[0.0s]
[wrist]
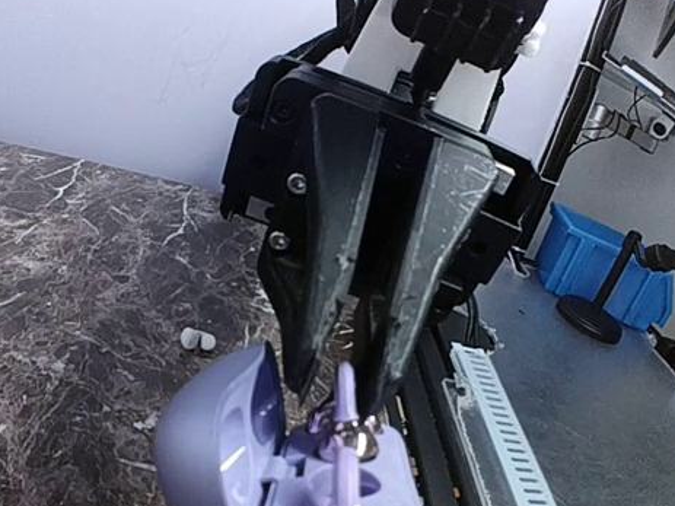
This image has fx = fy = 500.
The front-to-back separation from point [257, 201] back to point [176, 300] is 10 inches.
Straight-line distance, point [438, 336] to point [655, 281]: 17 inches.
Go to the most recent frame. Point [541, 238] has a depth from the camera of 32 inches.
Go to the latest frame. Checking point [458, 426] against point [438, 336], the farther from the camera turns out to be point [438, 336].
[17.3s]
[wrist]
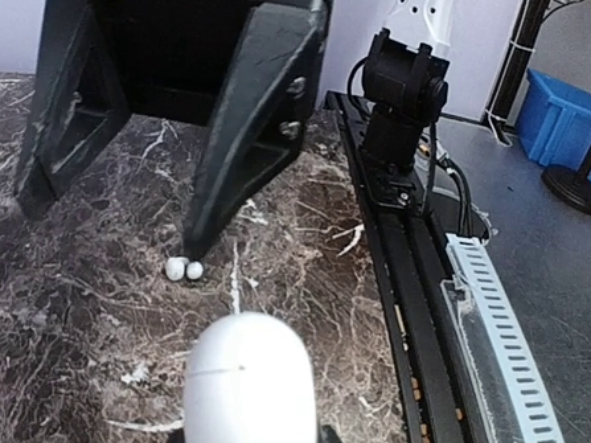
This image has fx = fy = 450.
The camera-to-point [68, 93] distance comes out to 5 inches.
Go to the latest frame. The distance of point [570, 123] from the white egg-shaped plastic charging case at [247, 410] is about 27 inches.
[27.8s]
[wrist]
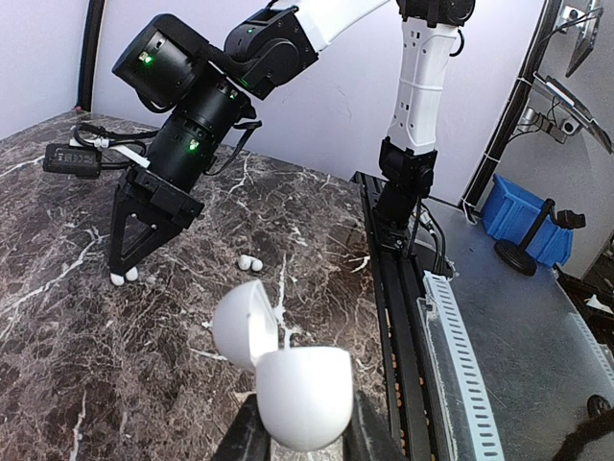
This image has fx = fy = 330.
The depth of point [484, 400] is 11 inches.
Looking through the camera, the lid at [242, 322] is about 3 inches away.
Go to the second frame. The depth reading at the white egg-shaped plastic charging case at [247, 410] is 3 inches.
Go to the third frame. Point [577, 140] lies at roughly 29 inches from the camera.
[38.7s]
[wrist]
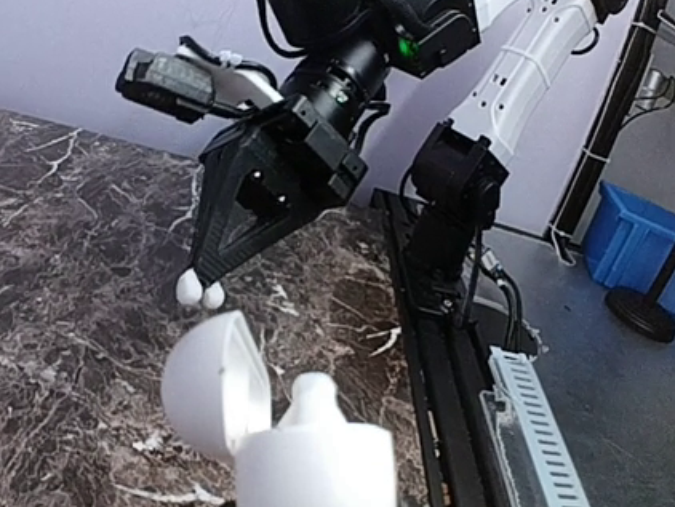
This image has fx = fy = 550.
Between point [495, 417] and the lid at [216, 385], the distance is 14 inches.
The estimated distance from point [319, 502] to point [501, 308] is 21 inches.
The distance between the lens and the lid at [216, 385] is 3 inches.
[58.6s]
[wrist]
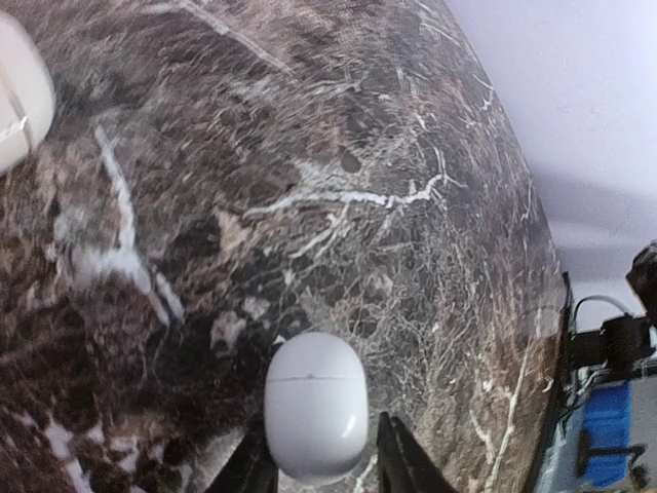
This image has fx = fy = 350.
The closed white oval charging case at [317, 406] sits 3 inches from the camera.
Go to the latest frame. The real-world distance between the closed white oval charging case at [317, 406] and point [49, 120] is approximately 4 inches.
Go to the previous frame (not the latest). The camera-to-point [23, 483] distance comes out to 9 inches.
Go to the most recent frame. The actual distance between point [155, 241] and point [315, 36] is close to 6 inches.
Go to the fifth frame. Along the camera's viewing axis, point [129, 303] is 4 inches out.
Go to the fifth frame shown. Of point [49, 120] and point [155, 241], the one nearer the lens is point [49, 120].
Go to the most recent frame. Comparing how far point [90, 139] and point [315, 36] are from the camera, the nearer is point [90, 139].
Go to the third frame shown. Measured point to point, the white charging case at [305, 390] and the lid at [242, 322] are 1 inch apart.
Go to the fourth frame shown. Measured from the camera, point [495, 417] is 16 inches away.
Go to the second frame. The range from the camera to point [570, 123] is 23 inches.
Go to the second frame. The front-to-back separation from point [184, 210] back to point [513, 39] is 10 inches.
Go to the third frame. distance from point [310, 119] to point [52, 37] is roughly 25 inches
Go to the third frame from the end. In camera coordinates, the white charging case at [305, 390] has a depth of 3 inches.
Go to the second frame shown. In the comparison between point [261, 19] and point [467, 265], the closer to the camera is point [261, 19].
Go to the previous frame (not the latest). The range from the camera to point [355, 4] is 13 inches.
